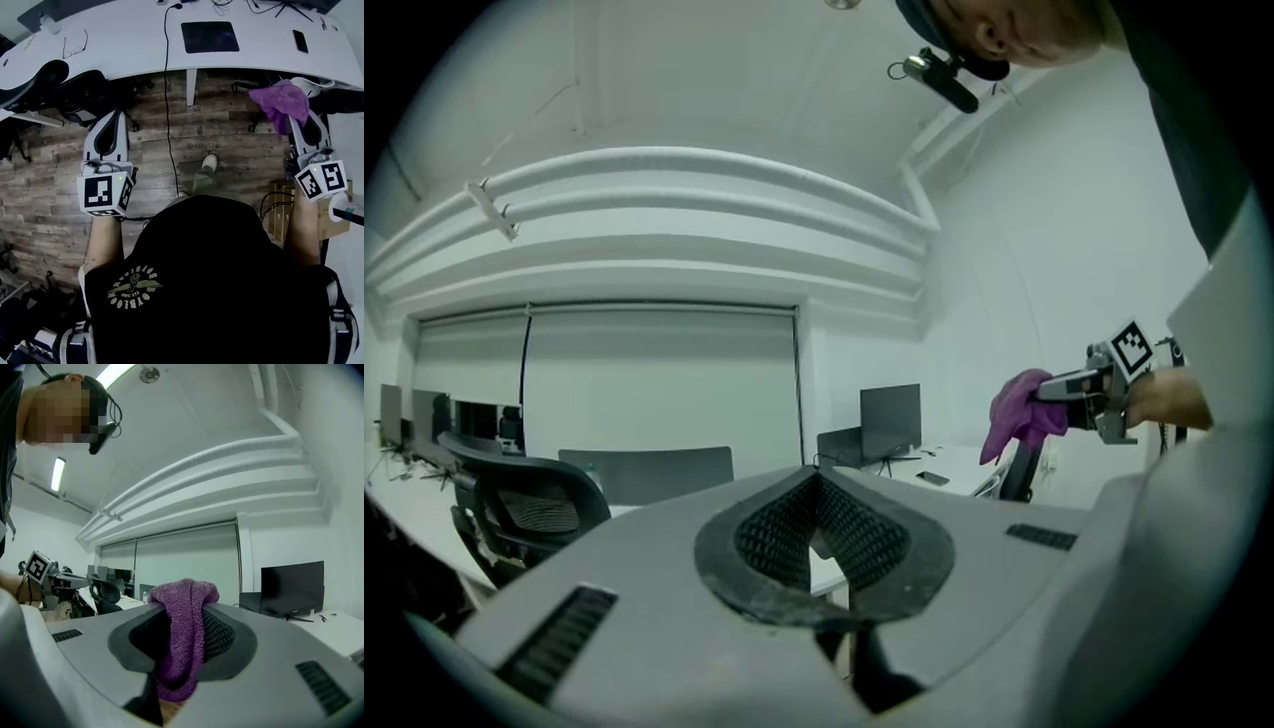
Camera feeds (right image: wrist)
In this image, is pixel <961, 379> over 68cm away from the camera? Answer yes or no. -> Yes.
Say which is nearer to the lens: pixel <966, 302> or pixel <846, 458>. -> Pixel <846, 458>.
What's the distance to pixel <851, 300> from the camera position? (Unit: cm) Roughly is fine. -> Roughly 141cm.
